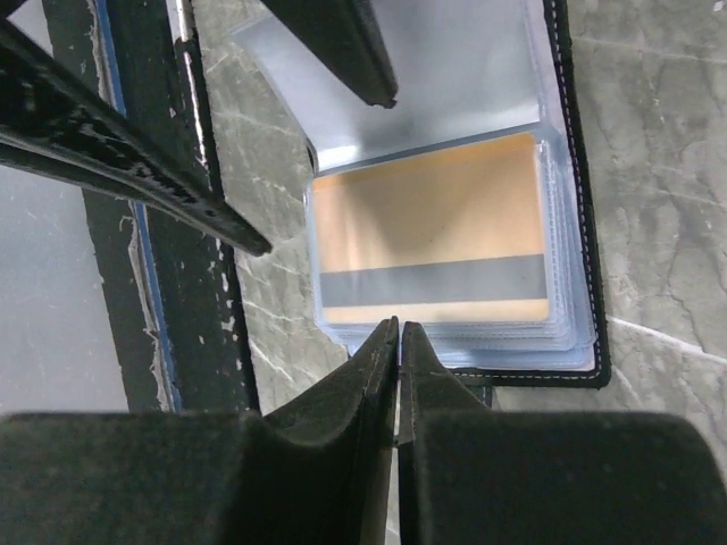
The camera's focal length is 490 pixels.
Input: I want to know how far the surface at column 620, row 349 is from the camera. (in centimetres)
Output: 14.5
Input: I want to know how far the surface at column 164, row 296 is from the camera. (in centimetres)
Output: 29.1
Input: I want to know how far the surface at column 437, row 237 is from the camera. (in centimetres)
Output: 15.4
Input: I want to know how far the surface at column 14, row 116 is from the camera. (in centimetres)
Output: 8.3
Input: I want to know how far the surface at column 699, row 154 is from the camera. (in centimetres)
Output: 12.4
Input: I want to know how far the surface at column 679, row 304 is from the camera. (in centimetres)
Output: 13.3
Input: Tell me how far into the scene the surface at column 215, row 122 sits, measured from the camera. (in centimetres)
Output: 24.1
